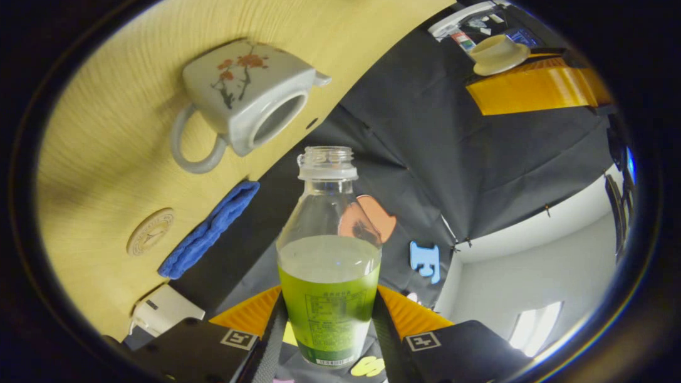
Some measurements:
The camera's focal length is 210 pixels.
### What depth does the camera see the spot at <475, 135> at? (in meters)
~0.779 meters

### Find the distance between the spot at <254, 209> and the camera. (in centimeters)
~61.5 centimeters

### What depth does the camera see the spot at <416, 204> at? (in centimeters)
~114.0 centimeters

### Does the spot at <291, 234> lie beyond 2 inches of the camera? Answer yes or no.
yes

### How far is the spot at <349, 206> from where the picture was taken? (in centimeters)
~10.3 centimeters

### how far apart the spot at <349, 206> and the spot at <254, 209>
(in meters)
~0.590 meters

